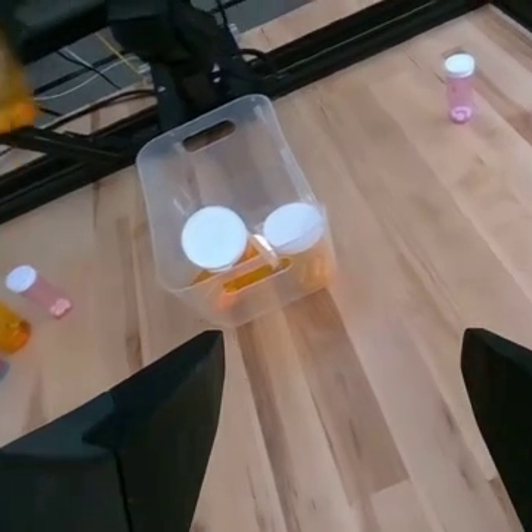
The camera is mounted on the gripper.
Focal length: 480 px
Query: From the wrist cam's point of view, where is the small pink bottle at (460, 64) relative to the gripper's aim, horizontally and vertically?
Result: 134 mm right; 75 mm up
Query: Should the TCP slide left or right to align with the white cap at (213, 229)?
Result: Left
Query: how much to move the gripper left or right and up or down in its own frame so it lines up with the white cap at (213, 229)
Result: 73 mm left; 38 mm down
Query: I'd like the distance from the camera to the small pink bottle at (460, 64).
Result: 441 mm
